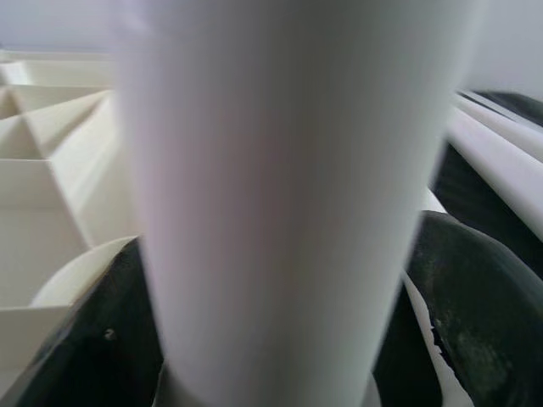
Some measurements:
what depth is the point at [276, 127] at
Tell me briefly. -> Close to 4.7cm.
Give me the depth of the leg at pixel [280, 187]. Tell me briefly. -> Roughly 4.9cm from the viewpoint.
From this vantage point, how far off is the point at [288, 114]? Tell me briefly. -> Maybe 4.6cm.
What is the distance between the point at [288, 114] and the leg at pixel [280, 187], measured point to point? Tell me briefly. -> 1.0cm
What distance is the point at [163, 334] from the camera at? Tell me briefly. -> Somewhere near 6.6cm.
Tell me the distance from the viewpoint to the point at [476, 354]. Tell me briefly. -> About 6.1cm.
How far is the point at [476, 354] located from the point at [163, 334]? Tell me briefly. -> 5.8cm
